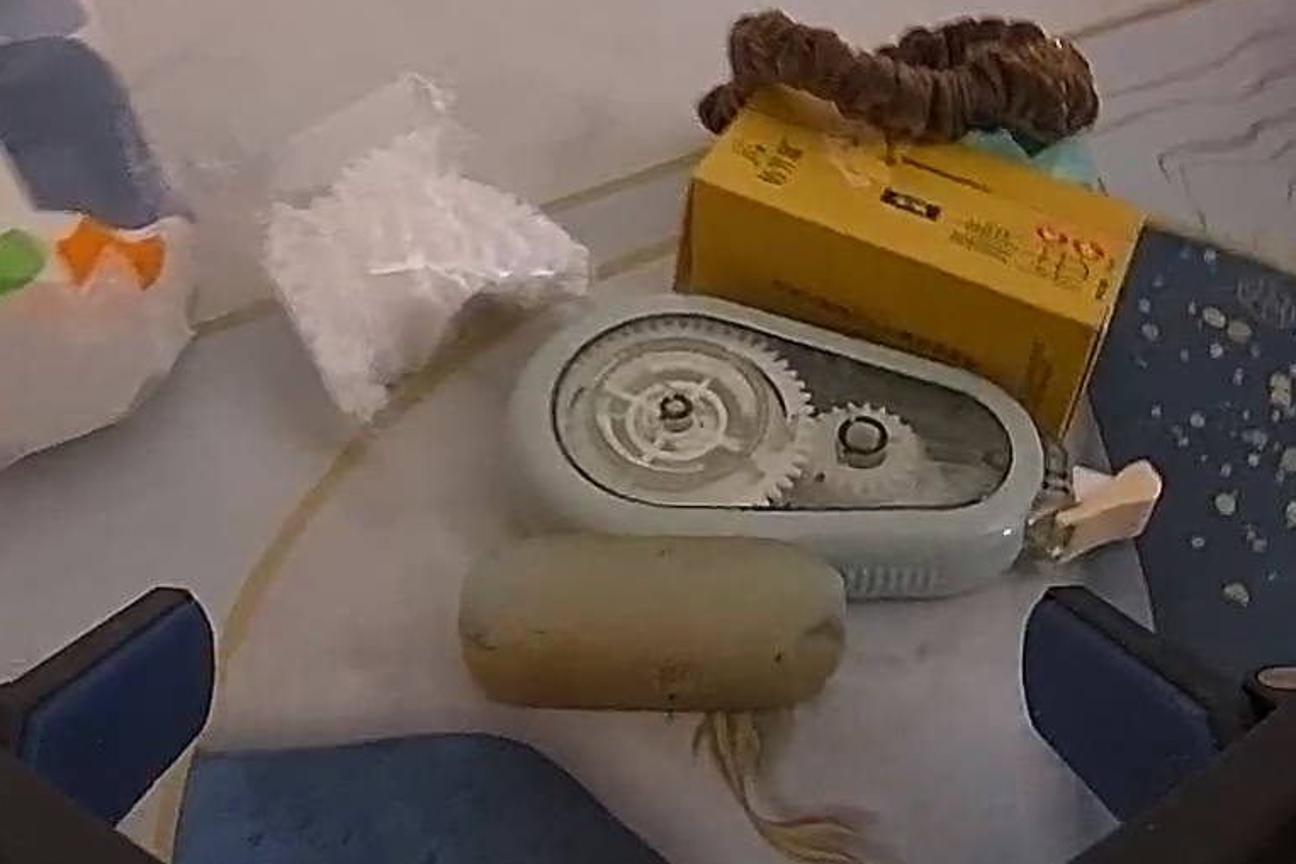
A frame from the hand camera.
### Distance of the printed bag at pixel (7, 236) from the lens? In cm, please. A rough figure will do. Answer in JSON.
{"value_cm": 17}

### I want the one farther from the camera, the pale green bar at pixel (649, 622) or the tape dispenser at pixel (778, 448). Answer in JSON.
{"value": "tape dispenser"}

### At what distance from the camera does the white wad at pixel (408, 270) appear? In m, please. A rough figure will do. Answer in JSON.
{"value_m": 0.21}

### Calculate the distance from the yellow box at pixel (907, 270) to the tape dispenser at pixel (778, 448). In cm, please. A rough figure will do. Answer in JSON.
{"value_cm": 3}

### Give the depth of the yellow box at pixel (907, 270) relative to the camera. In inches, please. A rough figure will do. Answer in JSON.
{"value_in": 8}

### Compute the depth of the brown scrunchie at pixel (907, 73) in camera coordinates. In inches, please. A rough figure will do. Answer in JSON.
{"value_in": 8}

